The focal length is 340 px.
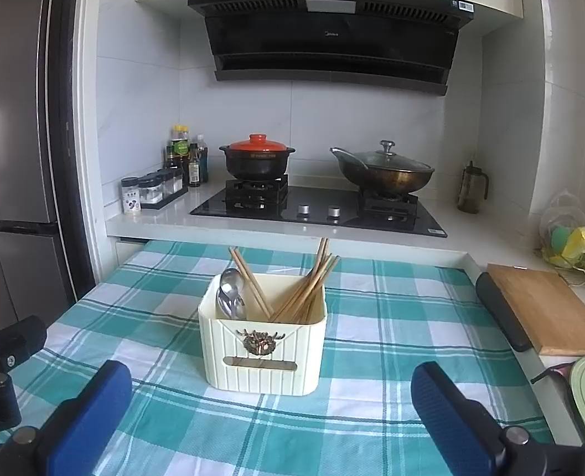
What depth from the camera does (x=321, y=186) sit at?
55.16 inches

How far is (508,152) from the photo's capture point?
0.975m

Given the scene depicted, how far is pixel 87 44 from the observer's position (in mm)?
698

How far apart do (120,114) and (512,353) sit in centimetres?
121.4

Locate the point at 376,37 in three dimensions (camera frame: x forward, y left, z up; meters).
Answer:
(1.022, -0.301, 0.703)

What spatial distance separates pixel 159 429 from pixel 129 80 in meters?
1.043

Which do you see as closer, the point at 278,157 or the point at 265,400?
the point at 265,400

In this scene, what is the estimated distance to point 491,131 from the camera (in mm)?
1102

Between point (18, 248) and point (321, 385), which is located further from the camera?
point (18, 248)

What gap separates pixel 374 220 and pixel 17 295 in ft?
4.603

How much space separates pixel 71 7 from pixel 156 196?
683 mm

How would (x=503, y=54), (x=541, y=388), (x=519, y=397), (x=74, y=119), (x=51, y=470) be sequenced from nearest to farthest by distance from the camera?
(x=51, y=470), (x=541, y=388), (x=519, y=397), (x=74, y=119), (x=503, y=54)

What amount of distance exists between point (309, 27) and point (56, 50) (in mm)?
819

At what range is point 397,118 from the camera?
4.173 ft

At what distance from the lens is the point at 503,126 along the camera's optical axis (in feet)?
3.292

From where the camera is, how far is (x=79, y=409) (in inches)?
3.06

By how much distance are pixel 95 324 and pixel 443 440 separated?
2.076ft

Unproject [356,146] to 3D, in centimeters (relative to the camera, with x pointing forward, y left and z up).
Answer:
(133.6, -26.0, 37.2)

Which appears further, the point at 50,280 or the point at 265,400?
the point at 50,280

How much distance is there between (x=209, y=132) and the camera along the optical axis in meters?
1.384

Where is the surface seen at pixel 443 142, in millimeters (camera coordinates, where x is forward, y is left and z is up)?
(1272, -623, 401)

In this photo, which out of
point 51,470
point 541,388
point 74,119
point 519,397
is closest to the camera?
point 51,470

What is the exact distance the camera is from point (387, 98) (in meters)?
1.253
